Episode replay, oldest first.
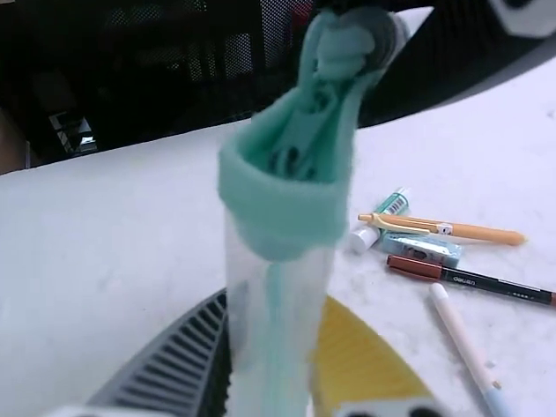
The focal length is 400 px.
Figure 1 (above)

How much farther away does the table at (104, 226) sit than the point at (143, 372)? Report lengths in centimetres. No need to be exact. 27 centimetres.
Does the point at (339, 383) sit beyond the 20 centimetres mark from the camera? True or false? False.
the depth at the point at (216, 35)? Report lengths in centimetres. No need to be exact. 54 centimetres.
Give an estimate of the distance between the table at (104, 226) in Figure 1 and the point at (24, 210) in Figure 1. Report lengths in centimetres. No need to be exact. 9 centimetres.
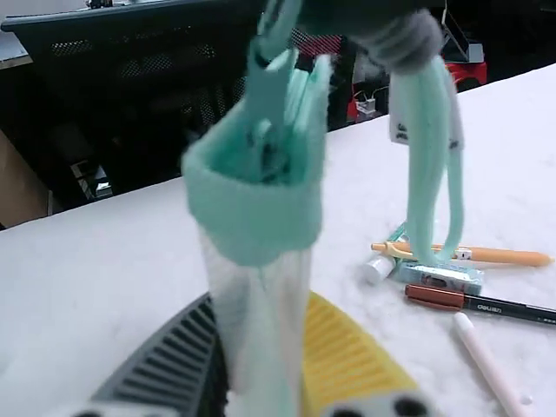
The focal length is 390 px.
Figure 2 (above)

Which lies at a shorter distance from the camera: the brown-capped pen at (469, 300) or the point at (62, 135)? The brown-capped pen at (469, 300).
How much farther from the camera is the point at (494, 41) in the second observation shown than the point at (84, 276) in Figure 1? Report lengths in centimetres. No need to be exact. 120 centimetres.
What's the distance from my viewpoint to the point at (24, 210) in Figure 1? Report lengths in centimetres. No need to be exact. 40 centimetres.
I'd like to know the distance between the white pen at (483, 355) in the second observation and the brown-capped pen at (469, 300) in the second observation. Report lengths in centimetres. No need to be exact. 4 centimetres.
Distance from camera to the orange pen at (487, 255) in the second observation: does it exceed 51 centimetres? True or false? False.
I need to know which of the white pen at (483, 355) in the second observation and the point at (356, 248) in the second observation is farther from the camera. The point at (356, 248) in the second observation.
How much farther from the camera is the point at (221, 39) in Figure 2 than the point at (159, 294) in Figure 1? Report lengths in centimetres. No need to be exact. 18 centimetres.
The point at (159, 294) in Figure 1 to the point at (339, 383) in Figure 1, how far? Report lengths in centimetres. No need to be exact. 24 centimetres.
